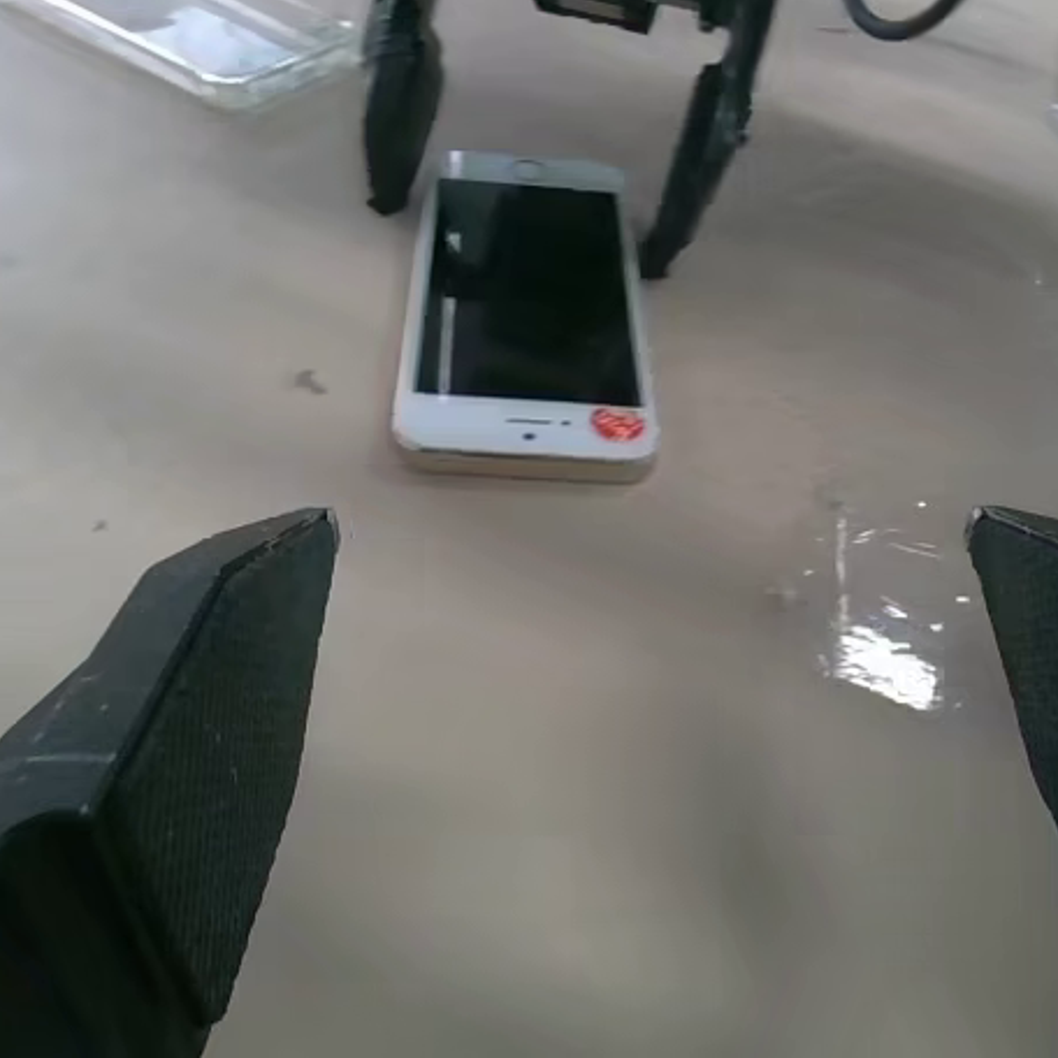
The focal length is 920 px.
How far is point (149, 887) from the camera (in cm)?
6.0
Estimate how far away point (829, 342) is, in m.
0.21
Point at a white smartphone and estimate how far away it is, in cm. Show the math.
Position in the image: (523, 367)
Edge pixels: (409, 307), (643, 323)
Apparent span = √((643 - 409)² + (323 - 307)²) = 235 px
Real span ≈ 5.3 cm
Distance from the camera = focal length × real span / apparent span = 920 × 5.3 / 235 = 20.7 cm
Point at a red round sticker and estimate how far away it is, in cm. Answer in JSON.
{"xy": [616, 425], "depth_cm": 18.6}
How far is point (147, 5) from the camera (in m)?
0.28
